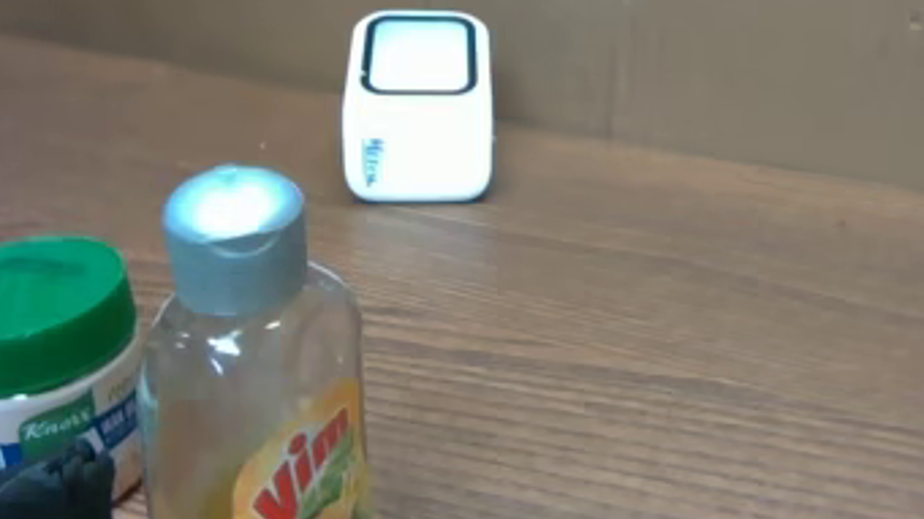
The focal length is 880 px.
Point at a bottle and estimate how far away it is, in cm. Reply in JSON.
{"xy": [248, 398], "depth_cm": 21.2}
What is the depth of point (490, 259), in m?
0.494
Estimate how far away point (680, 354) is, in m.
0.424
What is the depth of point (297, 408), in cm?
21.7
